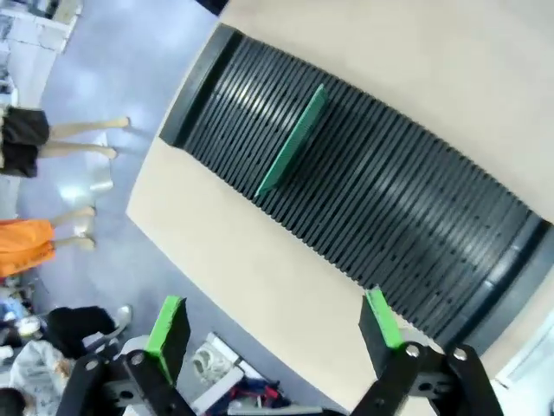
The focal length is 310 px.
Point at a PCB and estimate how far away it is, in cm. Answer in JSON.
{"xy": [293, 140], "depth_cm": 31.5}
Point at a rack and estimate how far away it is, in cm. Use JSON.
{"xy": [389, 224], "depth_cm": 31.5}
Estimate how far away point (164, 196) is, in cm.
46.6
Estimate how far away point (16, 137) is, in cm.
112.8
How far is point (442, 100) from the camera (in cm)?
30.0
